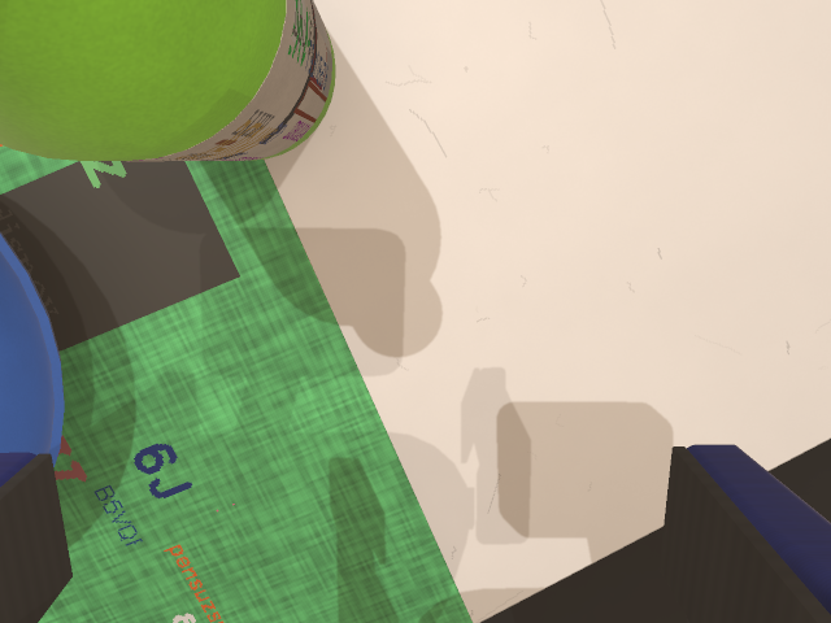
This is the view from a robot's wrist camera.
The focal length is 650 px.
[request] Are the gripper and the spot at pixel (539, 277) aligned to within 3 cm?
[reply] No.
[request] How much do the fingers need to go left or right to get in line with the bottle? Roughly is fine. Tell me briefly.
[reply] 3 cm left.
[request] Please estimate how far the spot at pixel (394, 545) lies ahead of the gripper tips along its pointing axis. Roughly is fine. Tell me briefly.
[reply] Close to 14 cm.
